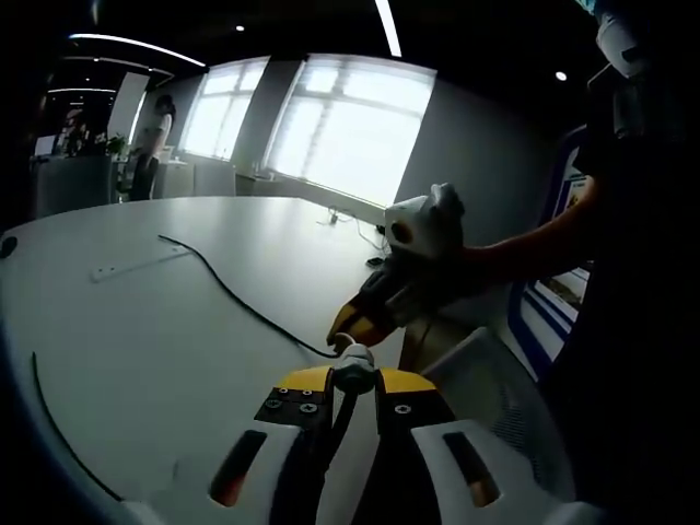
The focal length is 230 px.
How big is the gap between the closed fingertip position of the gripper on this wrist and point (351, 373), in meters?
0.014

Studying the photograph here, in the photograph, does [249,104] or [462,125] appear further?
[249,104]

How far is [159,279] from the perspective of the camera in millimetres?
354

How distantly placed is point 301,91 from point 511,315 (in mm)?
3621

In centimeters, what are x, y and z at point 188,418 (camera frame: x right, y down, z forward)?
(-18.8, 17.5, 16.8)

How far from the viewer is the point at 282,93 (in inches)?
97.39

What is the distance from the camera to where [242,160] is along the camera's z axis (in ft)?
9.398

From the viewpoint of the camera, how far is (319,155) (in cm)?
253.1

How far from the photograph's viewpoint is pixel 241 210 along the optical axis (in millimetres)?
1050

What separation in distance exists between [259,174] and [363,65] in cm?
198.9

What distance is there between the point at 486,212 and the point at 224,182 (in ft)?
8.020

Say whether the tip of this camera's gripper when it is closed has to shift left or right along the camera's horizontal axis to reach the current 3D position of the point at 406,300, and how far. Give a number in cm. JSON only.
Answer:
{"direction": "right", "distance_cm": 4.8}

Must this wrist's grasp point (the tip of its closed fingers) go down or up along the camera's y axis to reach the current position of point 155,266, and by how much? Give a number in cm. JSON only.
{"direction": "up", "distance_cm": 5.5}

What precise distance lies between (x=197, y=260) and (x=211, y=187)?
4.705ft

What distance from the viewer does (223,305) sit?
0.384 m

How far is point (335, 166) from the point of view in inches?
98.51

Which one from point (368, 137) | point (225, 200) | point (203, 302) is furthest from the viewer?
point (368, 137)

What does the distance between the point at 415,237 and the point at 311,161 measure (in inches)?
107.41

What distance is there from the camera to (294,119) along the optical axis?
2.537 meters

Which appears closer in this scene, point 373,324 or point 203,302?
point 373,324

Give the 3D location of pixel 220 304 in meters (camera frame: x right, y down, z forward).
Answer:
(-0.253, 0.076, 0.382)

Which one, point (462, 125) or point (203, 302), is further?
point (462, 125)

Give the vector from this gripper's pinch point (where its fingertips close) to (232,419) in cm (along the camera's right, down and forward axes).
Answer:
(-14.5, 12.2, 8.2)

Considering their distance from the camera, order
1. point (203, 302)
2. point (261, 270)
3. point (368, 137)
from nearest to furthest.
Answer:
point (203, 302)
point (261, 270)
point (368, 137)

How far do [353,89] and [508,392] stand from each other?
119.90 inches

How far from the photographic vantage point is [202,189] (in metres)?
1.458

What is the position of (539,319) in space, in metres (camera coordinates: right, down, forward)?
(1.446, 0.431, 1.337)
